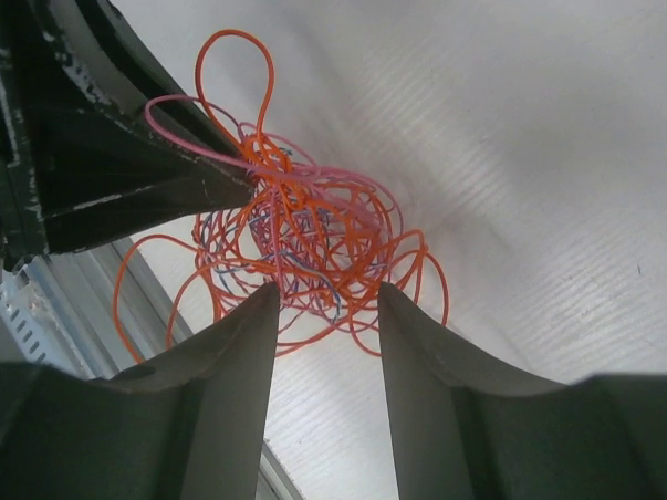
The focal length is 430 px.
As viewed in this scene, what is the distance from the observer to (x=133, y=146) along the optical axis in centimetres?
12.9

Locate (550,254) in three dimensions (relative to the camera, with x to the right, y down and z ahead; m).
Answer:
(0.100, 0.002, 0.198)

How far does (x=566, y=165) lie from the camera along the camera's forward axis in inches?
7.53

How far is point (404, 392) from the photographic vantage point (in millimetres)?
105

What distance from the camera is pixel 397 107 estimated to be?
214 millimetres

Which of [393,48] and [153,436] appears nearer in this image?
[153,436]

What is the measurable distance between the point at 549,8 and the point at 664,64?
0.168 ft

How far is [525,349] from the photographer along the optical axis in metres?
0.208

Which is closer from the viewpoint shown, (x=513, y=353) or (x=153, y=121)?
(x=153, y=121)

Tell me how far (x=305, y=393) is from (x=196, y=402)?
20.2 cm

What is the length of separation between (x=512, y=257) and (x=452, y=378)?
5.74 inches

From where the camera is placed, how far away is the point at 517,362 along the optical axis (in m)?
0.210

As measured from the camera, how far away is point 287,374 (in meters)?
0.261

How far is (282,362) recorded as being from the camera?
0.261 meters

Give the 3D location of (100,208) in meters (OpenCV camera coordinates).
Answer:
(-0.078, -0.014, 0.144)

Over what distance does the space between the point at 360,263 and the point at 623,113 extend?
12.8 cm

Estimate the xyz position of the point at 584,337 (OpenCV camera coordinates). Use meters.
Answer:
(0.115, 0.040, 0.198)

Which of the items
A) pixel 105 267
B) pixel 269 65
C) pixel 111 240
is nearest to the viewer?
pixel 111 240

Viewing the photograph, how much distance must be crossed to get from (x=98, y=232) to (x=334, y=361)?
14.6cm

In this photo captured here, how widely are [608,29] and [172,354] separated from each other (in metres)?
0.207

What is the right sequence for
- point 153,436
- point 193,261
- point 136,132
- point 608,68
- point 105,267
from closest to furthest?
point 153,436
point 136,132
point 608,68
point 193,261
point 105,267

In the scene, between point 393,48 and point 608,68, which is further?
point 393,48

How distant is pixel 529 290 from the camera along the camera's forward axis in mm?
204
